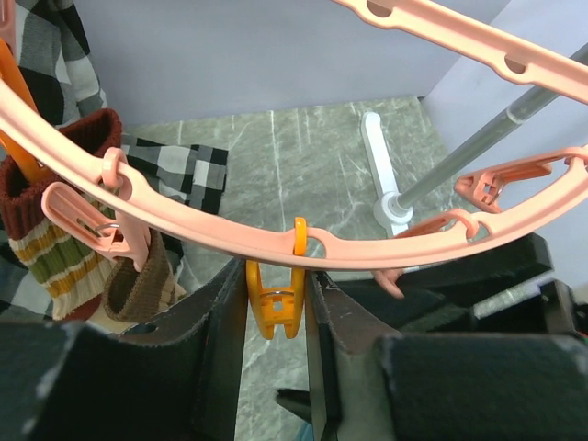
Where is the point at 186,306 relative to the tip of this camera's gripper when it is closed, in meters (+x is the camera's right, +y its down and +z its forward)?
(-0.021, 0.004, -0.058)

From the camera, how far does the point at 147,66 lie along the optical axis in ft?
1.44

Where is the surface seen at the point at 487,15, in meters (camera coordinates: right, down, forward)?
(0.320, -0.341, 0.584)

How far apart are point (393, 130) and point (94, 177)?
0.65 meters

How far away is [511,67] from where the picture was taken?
153 mm

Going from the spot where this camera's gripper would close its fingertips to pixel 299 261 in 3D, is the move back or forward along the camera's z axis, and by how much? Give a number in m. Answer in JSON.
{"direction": "back", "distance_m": 0.037}

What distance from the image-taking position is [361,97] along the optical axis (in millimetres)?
669

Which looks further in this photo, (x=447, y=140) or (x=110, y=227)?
(x=447, y=140)

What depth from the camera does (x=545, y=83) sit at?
6.09 inches

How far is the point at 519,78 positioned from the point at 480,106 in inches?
22.82

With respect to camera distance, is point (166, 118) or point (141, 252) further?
point (166, 118)

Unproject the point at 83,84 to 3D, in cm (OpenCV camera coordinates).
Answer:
(-19.8, -13.0, 33.7)

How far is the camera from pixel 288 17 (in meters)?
0.45

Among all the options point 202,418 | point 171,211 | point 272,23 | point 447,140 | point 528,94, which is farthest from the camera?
point 447,140

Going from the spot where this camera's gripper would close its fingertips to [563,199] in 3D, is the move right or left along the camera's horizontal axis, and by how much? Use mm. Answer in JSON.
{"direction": "right", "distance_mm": 109}

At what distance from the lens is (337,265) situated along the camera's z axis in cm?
11.4

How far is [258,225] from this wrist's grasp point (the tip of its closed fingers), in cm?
36.4

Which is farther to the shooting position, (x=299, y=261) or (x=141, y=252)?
(x=141, y=252)

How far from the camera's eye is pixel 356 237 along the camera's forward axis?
55.2cm

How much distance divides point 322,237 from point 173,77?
0.43 meters

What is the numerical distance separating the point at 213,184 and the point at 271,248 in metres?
0.41

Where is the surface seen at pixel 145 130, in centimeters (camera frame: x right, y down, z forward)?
(-21.2, -13.2, 51.4)

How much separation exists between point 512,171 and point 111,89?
45.7 centimetres

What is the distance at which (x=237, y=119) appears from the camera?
572 millimetres

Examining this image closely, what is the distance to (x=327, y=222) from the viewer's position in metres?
0.55

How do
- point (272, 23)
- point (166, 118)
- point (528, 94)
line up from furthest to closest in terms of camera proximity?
point (166, 118), point (272, 23), point (528, 94)

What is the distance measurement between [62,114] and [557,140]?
659 mm
